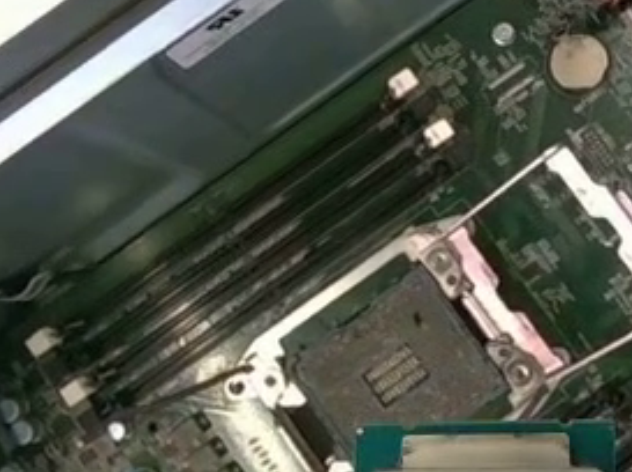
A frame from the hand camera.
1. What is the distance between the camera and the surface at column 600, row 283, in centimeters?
about 30.5 cm
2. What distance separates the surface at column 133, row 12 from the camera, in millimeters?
about 177 mm
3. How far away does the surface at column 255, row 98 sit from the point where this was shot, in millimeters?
about 278 mm
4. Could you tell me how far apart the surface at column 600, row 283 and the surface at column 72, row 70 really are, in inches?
about 7.7 in
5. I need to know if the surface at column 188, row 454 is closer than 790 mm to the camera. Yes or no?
yes
